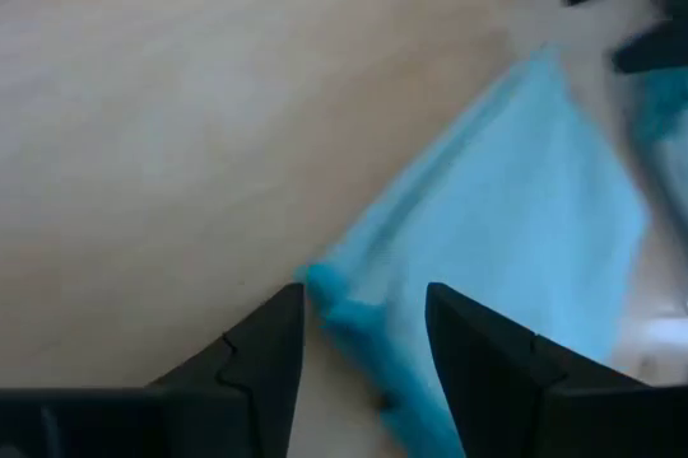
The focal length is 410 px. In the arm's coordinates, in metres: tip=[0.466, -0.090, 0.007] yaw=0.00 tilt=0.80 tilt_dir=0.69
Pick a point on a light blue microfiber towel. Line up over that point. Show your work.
Light blue microfiber towel: at (508, 218)
Spot straight below the gripper: (347, 303)
Gap right in the image ≈ 0.089 m
Gap up in the image ≈ 0.033 m
Image right, in the arm's axes = (cos(yaw), sin(yaw)) = (cos(0.00), sin(0.00)) = (1.000, 0.000)
Image up, in the arm's axes = (-sin(yaw), cos(yaw)) = (0.000, 1.000)
Move = gap right × image right + gap up × image up = 0.089 × (1.000, 0.000) + 0.033 × (0.000, 1.000) = (0.089, 0.033) m
Target = tip + move = (0.466, -0.090) + (0.089, 0.033) = (0.555, -0.057) m
Length of the move = √(0.089² + 0.033²) = 0.095 m
Lined up before moving (within 0.02 m)? 0.095 ≥ 0.02, so no
